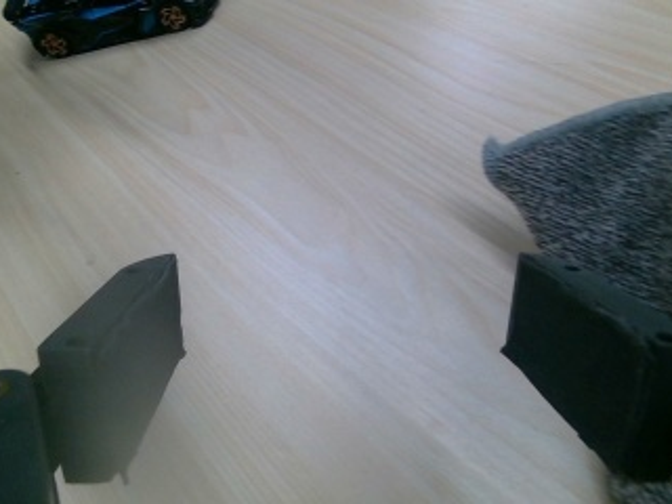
Tell me how far into the scene the car at (108, 22) sits, measured from the camera.
Somewhere near 12.3 inches.
The spot at pixel (544, 148) is how far from the camera?
Around 7.0 inches.
Range to the grey knitted cloth at (649, 198)?
Roughly 6.7 inches.
From the camera, how far is the spot at pixel (131, 112)?
Somewhere near 11.1 inches.
Is the spot at pixel (223, 276) nearer the camera than the spot at pixel (486, 347), or is it the reverse?
The spot at pixel (486, 347), I think.
Checking: how far is the spot at pixel (177, 473) from my camera right now?
Somewhere near 6.6 inches.
